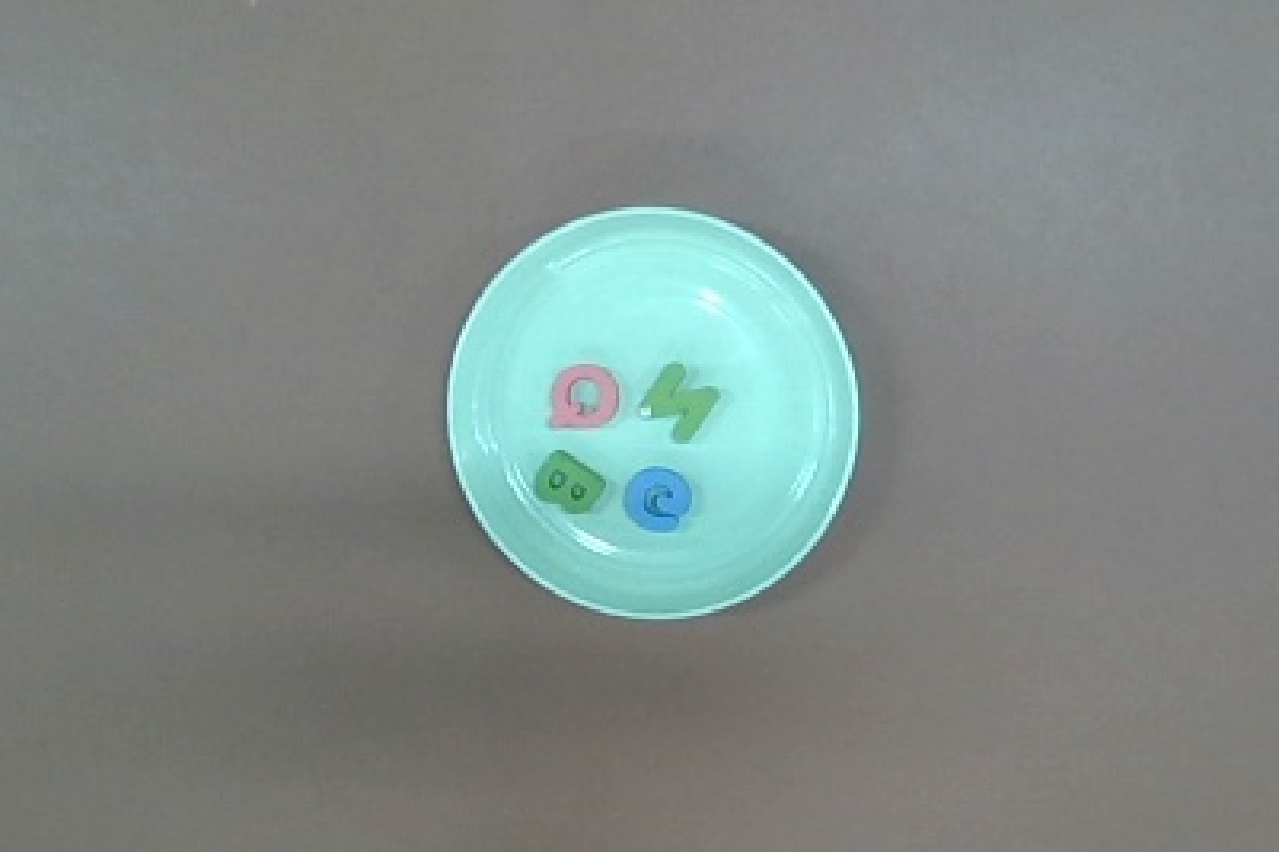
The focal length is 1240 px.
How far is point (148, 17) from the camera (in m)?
0.590
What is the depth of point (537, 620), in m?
0.635
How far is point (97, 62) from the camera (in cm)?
59.4
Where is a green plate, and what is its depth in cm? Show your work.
Pixel: (652, 374)
Edges: (448, 413), (856, 413)
Apparent size = 856 − 448 = 408 px
Actual size ≈ 19.6 cm
Depth = focal length × actual size / apparent size = 1240 × 19.6 / 408 = 59.6 cm
